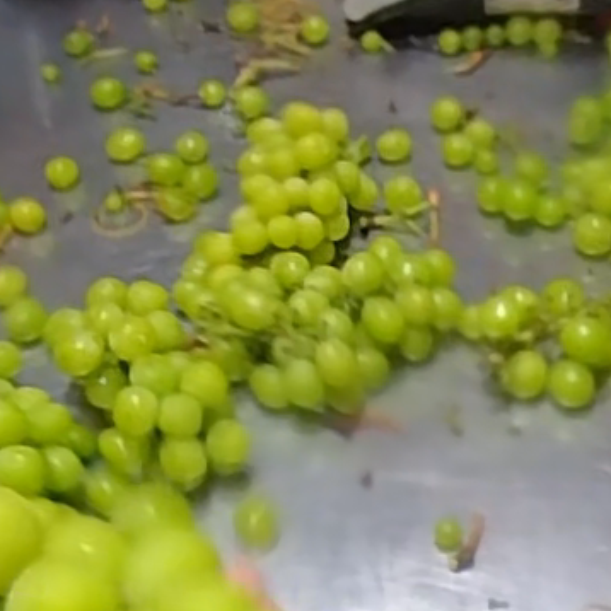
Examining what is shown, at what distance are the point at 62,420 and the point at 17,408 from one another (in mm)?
30

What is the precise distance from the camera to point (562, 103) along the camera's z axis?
90.2cm

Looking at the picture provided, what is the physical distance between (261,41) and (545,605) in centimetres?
59.4

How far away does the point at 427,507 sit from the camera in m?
0.558

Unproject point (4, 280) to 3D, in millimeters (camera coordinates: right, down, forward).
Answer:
(-196, -15, 688)

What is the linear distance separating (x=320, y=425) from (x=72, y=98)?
482mm

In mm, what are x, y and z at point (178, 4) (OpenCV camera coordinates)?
(-122, -289, 1035)

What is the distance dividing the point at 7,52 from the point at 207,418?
78.2cm

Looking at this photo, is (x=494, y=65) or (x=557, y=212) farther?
(x=494, y=65)

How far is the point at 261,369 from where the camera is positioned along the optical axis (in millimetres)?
610

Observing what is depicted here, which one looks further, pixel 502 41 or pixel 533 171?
pixel 502 41

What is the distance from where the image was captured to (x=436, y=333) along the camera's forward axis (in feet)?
2.145

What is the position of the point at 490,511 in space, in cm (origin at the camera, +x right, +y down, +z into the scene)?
(10.1, 11.2, 55.0)

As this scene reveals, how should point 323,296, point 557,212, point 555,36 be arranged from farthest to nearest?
point 555,36, point 557,212, point 323,296

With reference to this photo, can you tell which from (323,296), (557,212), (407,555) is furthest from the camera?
(557,212)

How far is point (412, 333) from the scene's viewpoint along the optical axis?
2.101ft

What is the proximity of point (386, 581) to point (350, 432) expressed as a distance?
0.107m

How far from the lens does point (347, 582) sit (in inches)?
20.65

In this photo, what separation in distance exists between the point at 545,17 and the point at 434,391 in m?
0.407

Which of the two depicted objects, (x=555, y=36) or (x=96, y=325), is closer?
(x=96, y=325)

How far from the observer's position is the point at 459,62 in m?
0.888

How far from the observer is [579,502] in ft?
1.799

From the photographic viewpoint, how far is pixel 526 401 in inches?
23.67
